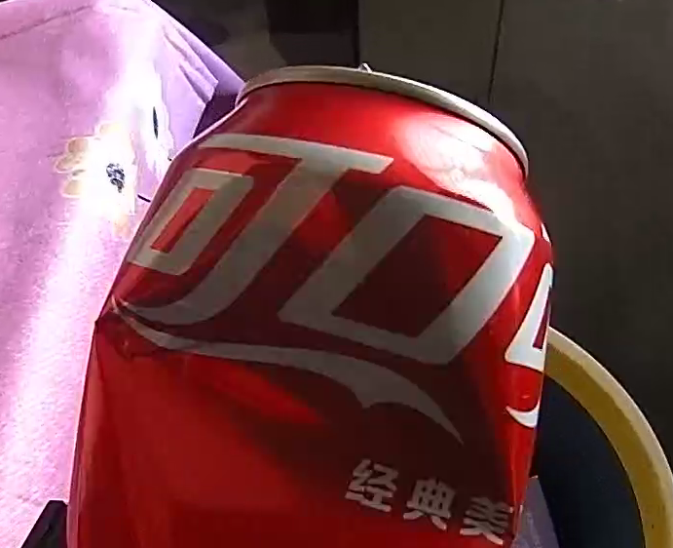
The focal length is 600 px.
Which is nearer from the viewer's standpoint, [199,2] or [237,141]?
[237,141]

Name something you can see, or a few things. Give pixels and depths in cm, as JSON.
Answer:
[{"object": "dented red cola can", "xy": [315, 424], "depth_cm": 7.3}, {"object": "yellow-rimmed trash bin", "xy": [651, 463], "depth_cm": 21.6}]

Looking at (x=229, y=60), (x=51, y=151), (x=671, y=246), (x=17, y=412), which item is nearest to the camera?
(x=17, y=412)

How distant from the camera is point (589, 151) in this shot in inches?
20.85

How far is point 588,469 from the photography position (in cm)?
24.5

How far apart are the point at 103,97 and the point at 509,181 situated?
269mm

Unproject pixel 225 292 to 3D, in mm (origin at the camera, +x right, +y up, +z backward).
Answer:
(-14, -2, -77)

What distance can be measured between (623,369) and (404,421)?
55.7cm

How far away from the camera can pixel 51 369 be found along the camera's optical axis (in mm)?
196

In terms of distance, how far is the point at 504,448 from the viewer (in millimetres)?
76

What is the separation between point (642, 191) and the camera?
0.471 meters

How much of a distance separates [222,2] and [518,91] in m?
1.377

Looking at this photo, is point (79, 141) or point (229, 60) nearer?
point (79, 141)

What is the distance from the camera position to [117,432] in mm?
77

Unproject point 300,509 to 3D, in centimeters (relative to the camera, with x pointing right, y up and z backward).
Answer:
(-0.4, -2.9, -7.1)

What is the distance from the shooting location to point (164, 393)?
7.6cm

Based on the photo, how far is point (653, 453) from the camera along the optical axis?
218 mm

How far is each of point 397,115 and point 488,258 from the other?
0.024 m
